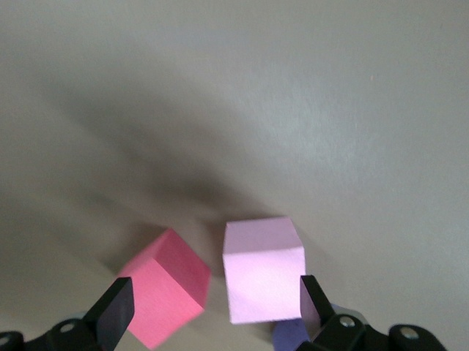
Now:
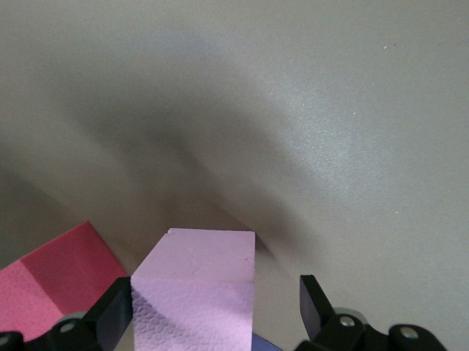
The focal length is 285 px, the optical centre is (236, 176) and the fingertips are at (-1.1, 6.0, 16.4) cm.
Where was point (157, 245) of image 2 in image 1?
[226, 235]
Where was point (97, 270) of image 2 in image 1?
[187, 261]
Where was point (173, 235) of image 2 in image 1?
[232, 227]
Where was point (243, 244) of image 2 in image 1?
[285, 226]
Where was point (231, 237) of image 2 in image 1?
[274, 222]
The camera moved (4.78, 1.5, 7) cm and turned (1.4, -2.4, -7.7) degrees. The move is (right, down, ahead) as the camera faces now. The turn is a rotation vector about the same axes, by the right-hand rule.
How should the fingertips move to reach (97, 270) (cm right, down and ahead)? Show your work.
In image 1: (187, 261)
Lens distortion: small
Corrected for the turn = (187, 261) rotated by (-1.4, 2.4, 7.7) degrees = (187, 261)
Parallax in x = 187 - 97 = 90 px
Pixels from centre = 187 - 236 = -49 px
Depth = (focal length * move right - pixels from centre * move ahead) / parallax = (285 * 4.78 - (-49) * 7) / 90 = (1362.3 - (-343)) / 90 = 1705.3 / 90 = 18.9 cm
Right of the camera = (x - centre x) * depth / focal length = (97 - 236) * 18.9 / 285 = -9.2 cm
Down from the camera = (y - centre y) * depth / focal length = (270 - 176) * 18.9 / 285 = 6.2 cm
From the fingertips = (right, down, depth) - fingertips = (-9.2, 6.2, 18.9) - (-1.1, 6.0, 16.4) = (-8.1, 0.2, 2.5) cm
Between the fingers? no
